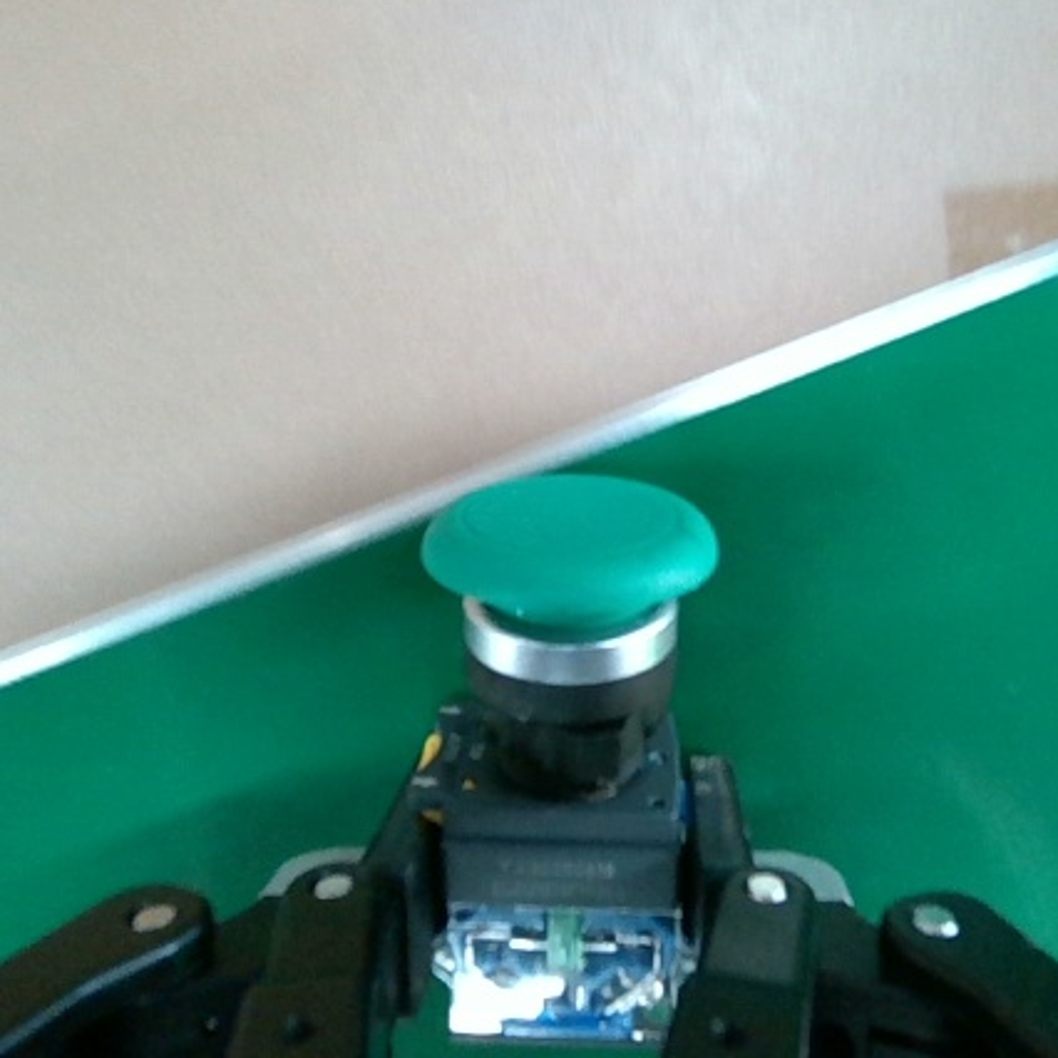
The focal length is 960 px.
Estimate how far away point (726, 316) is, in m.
0.22
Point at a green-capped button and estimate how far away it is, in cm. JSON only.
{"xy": [577, 555], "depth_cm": 12.2}
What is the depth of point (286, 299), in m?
0.21
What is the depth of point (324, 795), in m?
0.16
